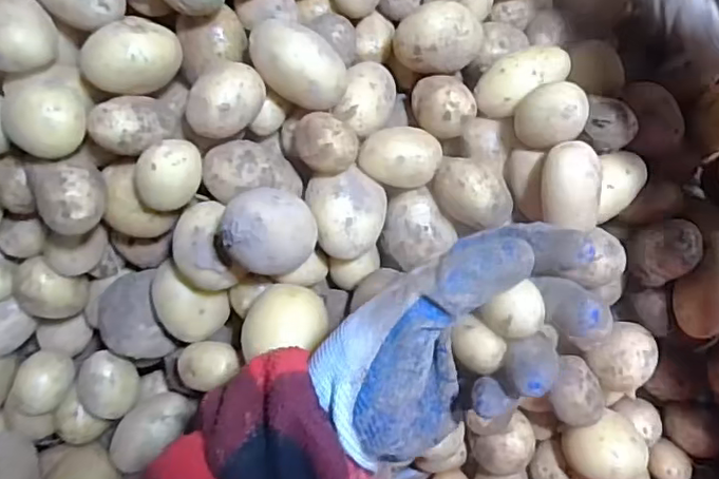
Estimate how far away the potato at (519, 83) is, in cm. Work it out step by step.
Edge pixels: (478, 109), (565, 50)
Physical span ≈ 6.8 cm
Span in pixels = √((565 - 478)² + (109 - 50)²) = 105 px
Focal length ≈ 610 px
Distance from the camera = focal length · physical span / span in pixels = 610 · 6.8 / 105 = 39.5 cm
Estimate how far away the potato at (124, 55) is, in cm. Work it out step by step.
Edge pixels: (79, 55), (182, 55)
Physical span ≈ 5.7 cm
Span in pixels = 182 - 79 = 103 px
Distance from the camera = focal length · physical span / span in pixels = 610 · 5.7 / 103 = 33.8 cm
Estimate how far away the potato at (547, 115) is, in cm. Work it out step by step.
Edge pixels: (513, 115), (588, 115)
Physical span ≈ 4.5 cm
Span in pixels = 588 - 513 = 75 px
Distance from the camera = focal length · physical span / span in pixels = 610 · 4.5 / 75 = 36.6 cm
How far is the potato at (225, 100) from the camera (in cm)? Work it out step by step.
Edge pixels: (186, 98), (265, 98)
Physical span ≈ 4.5 cm
Span in pixels = 265 - 186 = 79 px
Distance from the camera = focal length · physical span / span in pixels = 610 · 4.5 / 79 = 34.7 cm
